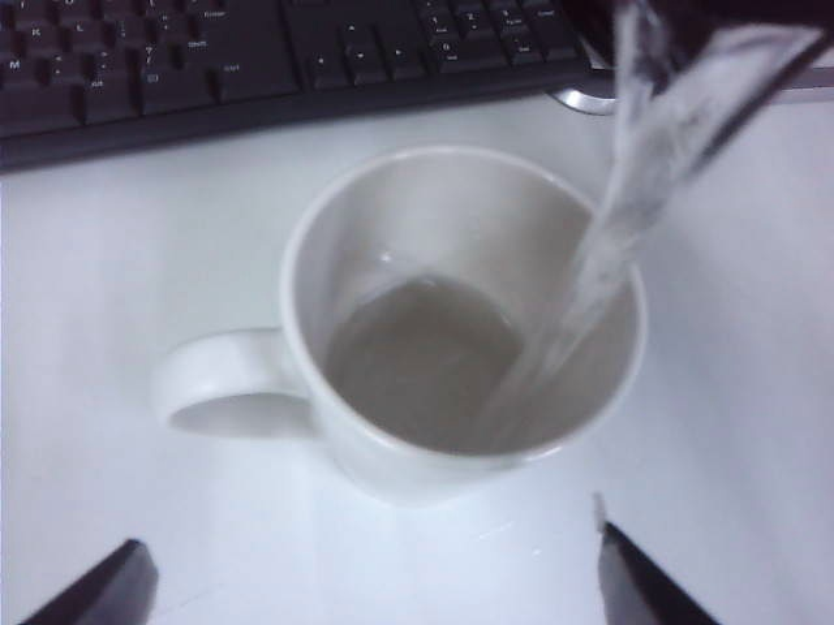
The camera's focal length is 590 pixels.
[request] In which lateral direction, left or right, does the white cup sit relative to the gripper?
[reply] Right.
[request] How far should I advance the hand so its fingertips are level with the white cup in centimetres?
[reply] Approximately 9.6 cm.
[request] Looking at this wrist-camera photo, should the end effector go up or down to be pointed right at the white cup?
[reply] Up.
